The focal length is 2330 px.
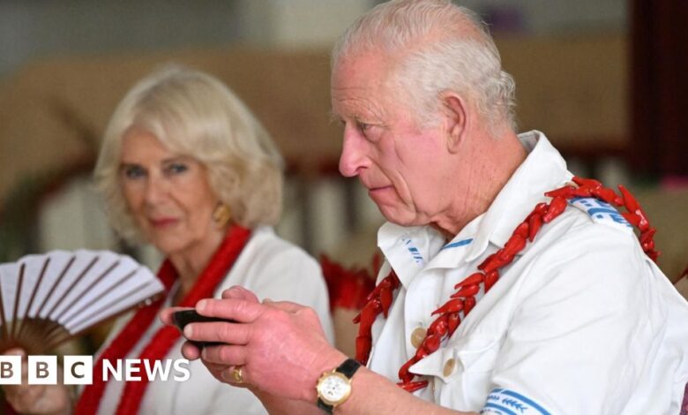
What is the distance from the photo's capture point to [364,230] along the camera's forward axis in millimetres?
8082

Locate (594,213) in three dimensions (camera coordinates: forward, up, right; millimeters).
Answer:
(3219, -8, 347)

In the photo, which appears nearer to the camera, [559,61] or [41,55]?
[559,61]

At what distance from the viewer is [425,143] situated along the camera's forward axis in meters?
3.32

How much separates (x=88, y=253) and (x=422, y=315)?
104cm

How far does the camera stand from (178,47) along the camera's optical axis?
13.6 metres

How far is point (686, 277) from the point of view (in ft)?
12.9

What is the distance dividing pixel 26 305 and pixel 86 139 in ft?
15.4

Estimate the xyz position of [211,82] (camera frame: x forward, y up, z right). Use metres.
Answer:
(5.29, 0.28, -0.30)

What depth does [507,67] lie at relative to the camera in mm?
8730

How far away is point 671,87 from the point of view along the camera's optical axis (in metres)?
7.24

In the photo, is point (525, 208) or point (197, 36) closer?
point (525, 208)

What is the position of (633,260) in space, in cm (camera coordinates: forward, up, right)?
(314, -7, 39)

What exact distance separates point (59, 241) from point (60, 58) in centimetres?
74

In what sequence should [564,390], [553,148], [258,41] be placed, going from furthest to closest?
[258,41] > [553,148] > [564,390]

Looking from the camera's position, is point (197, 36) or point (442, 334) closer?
point (442, 334)

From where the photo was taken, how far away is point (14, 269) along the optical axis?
4.37 metres

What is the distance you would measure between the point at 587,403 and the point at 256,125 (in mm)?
2561

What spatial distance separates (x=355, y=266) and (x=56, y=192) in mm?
3638

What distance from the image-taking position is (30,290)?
14.1 feet

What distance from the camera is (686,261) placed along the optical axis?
4313 millimetres

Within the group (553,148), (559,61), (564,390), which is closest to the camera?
(564,390)

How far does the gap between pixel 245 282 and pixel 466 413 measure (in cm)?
205
